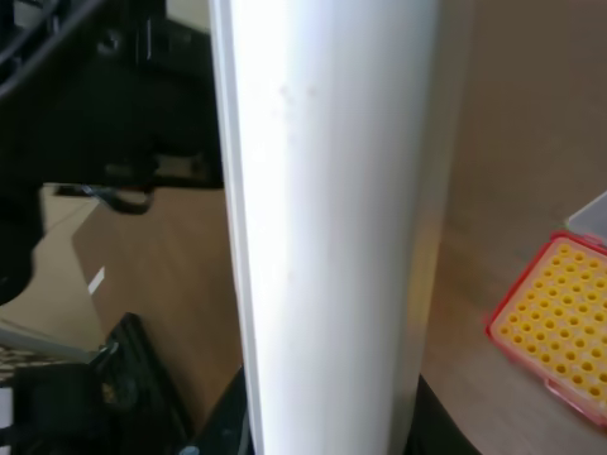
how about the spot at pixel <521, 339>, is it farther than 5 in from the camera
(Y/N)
Y
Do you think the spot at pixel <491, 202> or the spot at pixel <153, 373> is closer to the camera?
the spot at pixel <491, 202>
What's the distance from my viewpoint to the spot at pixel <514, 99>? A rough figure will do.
16 in
